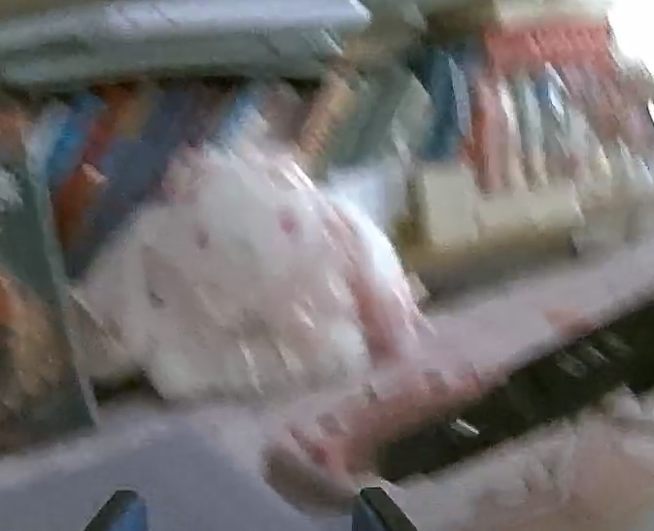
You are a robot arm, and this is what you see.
Is pixel (357, 469) farther from the camera than pixel (133, 155), or is it the other way around? Tell me briefly.
Pixel (133, 155).

Is pixel (276, 410) farther from the camera than pixel (419, 165), or is it the other way around? Tell me briefly.
Pixel (419, 165).

Tell me the distance from the camera to pixel (30, 232). Tell me briefly.
Roughly 467 mm.

Estimate depth: pixel (430, 375). Tell me briefly.
Around 517 mm.

How far is pixel (30, 232) from pixel (357, 469)? Tell me briefly.
Somewhere around 268 mm.

Work out how far pixel (276, 410) is from pixel (133, 155). Answer in a sentence.
My estimate is 261 mm.

What is the depth value of pixel (192, 37)? Tell me briefly.
Roughly 537 mm from the viewpoint.

